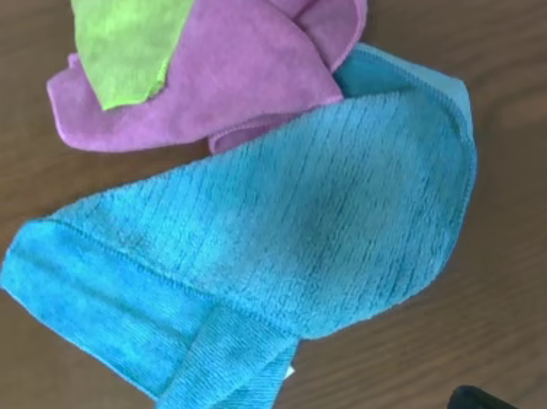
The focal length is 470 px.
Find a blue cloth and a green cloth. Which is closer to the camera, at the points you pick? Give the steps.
Blue cloth: at (229, 257), depth ≈ 27.6 cm
Green cloth: at (129, 23), depth ≈ 31.9 cm
Comparison: 27.6 < 31.9
Closer to the camera: blue cloth
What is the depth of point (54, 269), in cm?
30.1
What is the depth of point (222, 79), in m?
0.287
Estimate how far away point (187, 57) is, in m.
0.283
